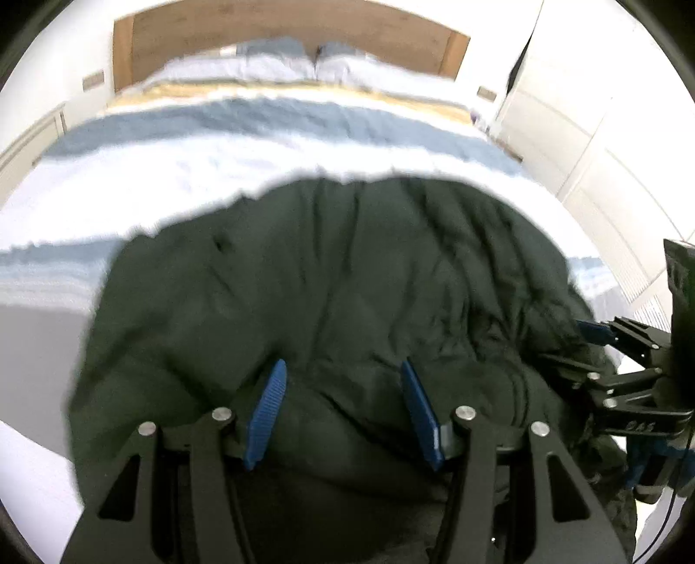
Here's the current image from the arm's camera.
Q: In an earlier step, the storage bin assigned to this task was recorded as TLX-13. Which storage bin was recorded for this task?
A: Storage bin TLX-13.
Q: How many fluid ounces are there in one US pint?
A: One US pint contains 16 US fluid ounces.
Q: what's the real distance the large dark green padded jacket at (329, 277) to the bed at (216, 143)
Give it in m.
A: ~0.410 m
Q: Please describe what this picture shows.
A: A large, dark green, padded item resembling a jacket lies on a bed with striped bedding, with black mechanical grippers in the foreground.
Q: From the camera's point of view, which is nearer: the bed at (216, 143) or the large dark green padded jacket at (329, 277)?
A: the large dark green padded jacket
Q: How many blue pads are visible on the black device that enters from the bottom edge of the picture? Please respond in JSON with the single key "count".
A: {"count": 2}
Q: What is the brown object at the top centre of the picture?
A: It is a wooden headboard.
